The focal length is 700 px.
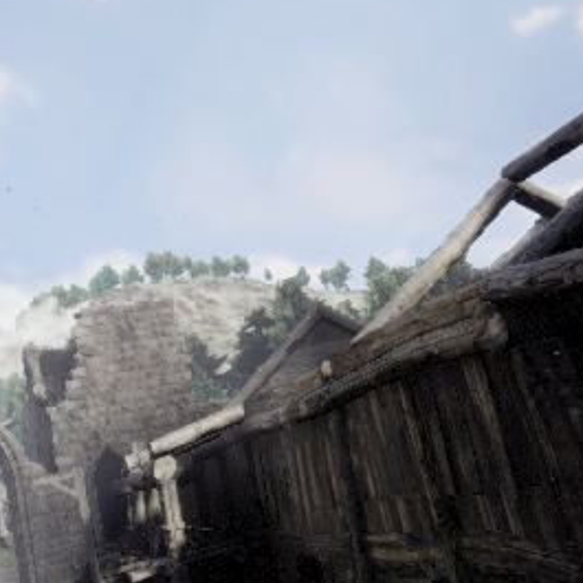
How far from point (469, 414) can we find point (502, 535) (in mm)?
1406

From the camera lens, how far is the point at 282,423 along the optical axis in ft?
46.8

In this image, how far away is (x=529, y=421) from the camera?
8.09 meters

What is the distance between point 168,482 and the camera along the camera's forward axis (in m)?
15.3

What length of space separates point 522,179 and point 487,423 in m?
7.62

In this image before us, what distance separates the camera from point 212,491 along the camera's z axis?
773 inches

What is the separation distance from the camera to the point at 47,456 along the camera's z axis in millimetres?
27579

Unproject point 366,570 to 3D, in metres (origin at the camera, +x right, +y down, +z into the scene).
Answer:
(1.09, 4.45, 11.38)

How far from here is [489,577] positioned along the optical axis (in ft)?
29.3

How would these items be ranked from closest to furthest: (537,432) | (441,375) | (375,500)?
(537,432), (441,375), (375,500)

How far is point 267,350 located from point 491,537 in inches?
2314

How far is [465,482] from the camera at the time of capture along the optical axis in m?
9.19

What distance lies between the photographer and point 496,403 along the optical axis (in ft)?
27.8

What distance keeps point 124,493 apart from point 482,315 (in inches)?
630

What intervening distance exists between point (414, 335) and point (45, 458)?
23.3 meters

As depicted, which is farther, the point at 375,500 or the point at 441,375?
the point at 375,500

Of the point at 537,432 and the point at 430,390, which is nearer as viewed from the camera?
the point at 537,432

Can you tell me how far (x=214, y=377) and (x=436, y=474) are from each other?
226 feet

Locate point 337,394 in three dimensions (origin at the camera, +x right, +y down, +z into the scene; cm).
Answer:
(67, 175, 1196)

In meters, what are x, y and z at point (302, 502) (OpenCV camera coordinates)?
(0.13, 4.16, 13.83)

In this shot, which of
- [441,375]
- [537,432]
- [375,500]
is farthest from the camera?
[375,500]

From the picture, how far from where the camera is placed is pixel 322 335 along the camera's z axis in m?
23.2
